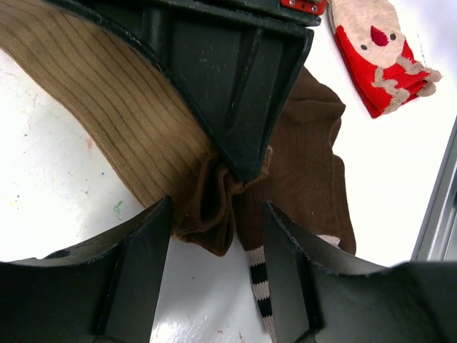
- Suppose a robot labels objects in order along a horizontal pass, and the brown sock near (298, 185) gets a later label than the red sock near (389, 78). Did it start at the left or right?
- Right
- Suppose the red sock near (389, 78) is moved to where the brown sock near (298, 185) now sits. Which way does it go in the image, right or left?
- Left
